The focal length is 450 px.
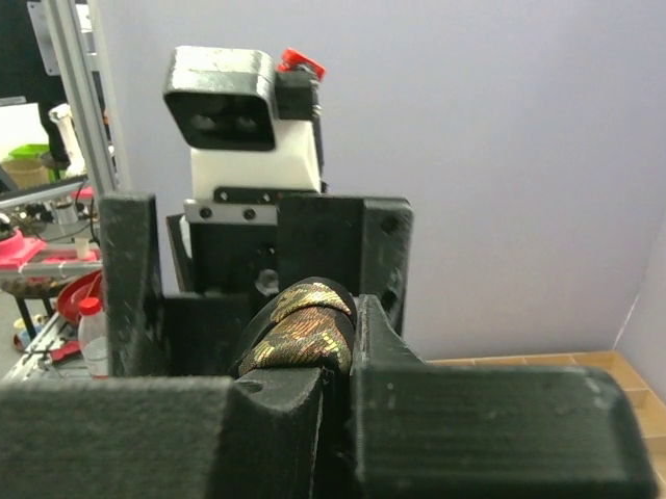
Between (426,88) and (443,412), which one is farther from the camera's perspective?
(426,88)

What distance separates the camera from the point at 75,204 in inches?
43.54

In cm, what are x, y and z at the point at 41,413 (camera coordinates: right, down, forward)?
(-2.1, 1.2, 3.4)

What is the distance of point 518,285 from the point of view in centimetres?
89.4

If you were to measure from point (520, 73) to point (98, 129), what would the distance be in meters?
0.701

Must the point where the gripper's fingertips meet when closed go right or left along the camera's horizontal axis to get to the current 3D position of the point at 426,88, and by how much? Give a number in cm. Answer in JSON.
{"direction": "right", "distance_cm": 14.6}

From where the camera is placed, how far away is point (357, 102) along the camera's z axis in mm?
743

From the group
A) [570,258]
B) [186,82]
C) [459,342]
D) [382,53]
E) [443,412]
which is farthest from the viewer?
[459,342]

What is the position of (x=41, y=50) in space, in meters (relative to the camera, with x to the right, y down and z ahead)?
(-0.529, -0.363, 0.866)

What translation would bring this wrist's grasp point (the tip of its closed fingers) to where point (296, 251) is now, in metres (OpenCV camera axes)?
(-0.025, -0.017, 0.063)

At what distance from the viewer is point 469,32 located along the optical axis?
692mm

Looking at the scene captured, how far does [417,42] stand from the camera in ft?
2.298

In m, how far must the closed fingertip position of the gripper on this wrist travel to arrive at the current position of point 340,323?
0.039

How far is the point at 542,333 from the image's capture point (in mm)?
948

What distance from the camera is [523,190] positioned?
80.4cm

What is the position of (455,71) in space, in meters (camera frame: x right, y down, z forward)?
(0.200, -0.291, 0.717)

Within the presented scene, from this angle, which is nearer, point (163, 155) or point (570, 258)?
point (163, 155)

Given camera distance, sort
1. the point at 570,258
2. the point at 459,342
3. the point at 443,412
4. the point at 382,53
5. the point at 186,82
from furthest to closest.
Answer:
the point at 459,342
the point at 570,258
the point at 382,53
the point at 186,82
the point at 443,412

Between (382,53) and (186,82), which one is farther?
(382,53)

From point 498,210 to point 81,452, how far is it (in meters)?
0.861

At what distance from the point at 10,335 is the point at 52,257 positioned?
1222mm

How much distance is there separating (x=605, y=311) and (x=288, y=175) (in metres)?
0.947

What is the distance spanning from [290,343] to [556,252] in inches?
34.98

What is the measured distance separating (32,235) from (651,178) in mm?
1555

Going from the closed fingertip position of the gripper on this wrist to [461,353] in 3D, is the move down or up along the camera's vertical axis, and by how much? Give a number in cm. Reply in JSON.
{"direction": "down", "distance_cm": 21.2}

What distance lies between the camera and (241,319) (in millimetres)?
222

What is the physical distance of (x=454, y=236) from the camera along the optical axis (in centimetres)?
84.7
